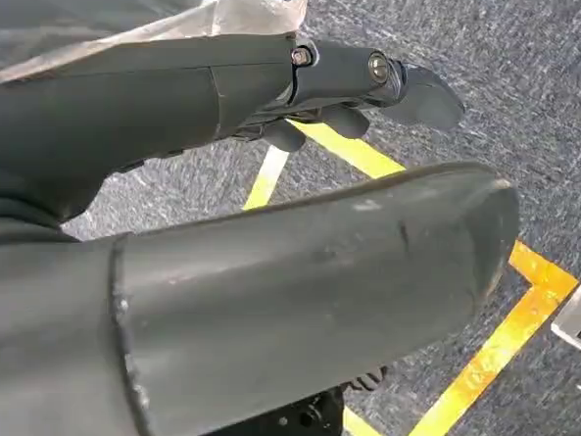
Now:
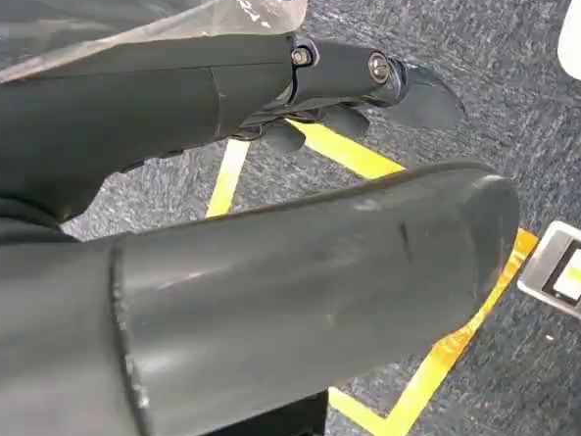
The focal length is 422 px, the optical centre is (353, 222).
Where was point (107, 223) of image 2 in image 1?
[144, 217]
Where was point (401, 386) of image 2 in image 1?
[416, 417]
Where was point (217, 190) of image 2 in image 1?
[252, 195]
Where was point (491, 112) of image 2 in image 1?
[540, 144]
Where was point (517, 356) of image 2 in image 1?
[544, 402]
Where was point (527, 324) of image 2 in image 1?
[558, 370]
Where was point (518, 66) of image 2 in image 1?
[574, 100]
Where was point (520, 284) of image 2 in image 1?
[554, 327]
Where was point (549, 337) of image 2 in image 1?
[580, 387]
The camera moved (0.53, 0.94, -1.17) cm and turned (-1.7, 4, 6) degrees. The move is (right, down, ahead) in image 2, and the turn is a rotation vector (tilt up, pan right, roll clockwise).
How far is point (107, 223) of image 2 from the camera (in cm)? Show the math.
Match in image 1: (144, 217)
Lens distortion: small
Without the rotation = (144, 217) rotated by (1.7, -4, -6) degrees = (106, 228)
Shift in y = 228 - 223 = 5 px, too small to triangulate
Depth by eye ≈ 91.9 cm
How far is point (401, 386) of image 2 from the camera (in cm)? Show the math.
Match in image 1: (416, 417)
Lens distortion: small
Without the rotation = (416, 417) rotated by (1.7, -4, -6) degrees = (404, 394)
Shift in y = 394 - 386 = 8 px, too small to triangulate
Depth by eye ≈ 71.3 cm
